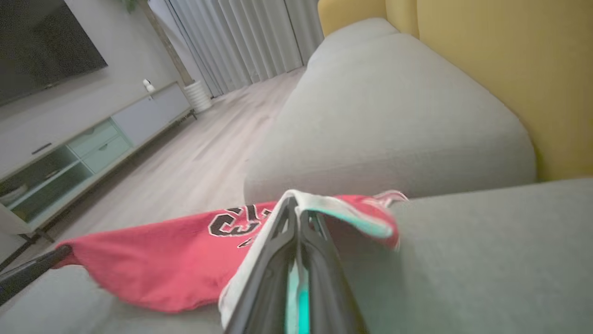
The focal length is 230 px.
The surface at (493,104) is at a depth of 40.4 cm.
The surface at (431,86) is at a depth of 50.6 cm.
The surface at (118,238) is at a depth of 27.7 cm.
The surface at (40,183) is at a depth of 152.5 cm.
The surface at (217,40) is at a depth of 333.2 cm.
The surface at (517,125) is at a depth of 36.3 cm.
